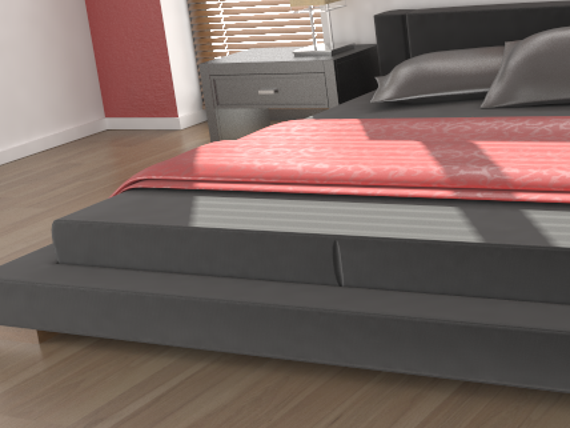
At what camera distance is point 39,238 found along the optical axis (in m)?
4.37

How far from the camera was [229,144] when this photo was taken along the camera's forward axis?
3732 millimetres

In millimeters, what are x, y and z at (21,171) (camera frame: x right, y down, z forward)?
(-1206, -198, 5598)

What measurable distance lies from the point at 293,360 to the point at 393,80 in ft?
5.56

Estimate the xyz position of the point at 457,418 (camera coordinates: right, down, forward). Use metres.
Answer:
(0.36, 0.43, 2.46)

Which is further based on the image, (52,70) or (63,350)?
(52,70)

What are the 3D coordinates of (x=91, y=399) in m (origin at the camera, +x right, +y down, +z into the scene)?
(-0.45, 0.44, 2.85)

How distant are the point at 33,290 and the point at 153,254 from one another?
34 cm

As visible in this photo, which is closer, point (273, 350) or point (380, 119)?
point (273, 350)

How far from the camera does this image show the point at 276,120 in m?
6.02

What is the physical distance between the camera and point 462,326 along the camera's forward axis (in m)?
2.48

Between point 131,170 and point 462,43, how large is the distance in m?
1.58

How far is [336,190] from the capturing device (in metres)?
3.12

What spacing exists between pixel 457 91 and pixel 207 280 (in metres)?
1.56

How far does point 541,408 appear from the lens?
2444 mm

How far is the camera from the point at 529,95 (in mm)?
3941

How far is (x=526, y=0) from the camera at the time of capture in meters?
4.77

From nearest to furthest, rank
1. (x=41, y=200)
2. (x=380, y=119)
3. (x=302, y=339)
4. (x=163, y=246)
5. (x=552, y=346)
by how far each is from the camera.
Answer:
(x=552, y=346) < (x=302, y=339) < (x=163, y=246) < (x=380, y=119) < (x=41, y=200)

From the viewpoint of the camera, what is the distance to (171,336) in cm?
296

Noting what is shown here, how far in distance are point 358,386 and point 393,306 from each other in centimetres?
21

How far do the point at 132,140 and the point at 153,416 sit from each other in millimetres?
3424

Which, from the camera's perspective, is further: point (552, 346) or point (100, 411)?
point (100, 411)

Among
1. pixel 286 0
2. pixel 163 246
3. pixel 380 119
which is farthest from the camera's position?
pixel 286 0
